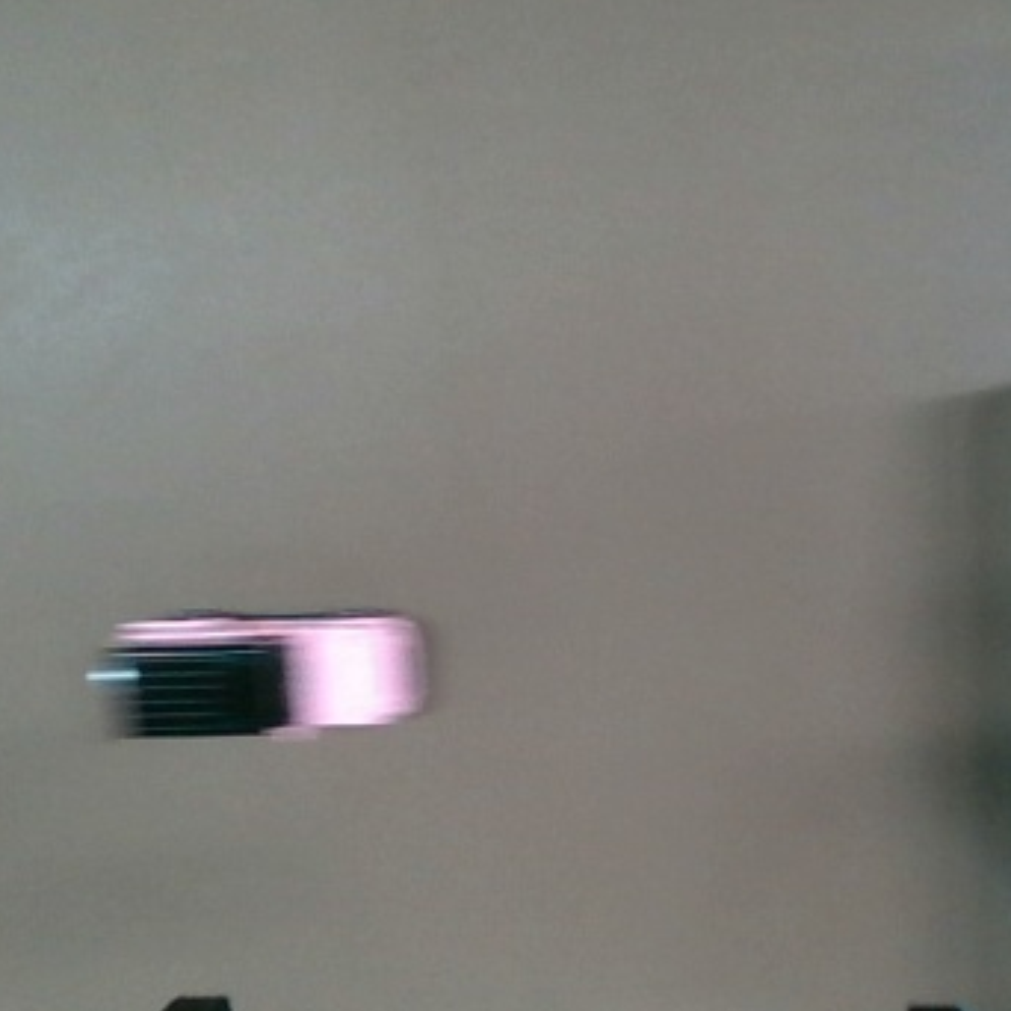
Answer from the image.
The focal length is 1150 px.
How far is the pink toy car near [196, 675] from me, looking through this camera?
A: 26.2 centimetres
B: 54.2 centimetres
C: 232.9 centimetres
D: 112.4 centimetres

B: 54.2 centimetres

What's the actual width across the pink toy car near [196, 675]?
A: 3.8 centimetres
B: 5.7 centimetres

B: 5.7 centimetres

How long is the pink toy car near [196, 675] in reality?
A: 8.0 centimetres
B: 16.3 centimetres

B: 16.3 centimetres

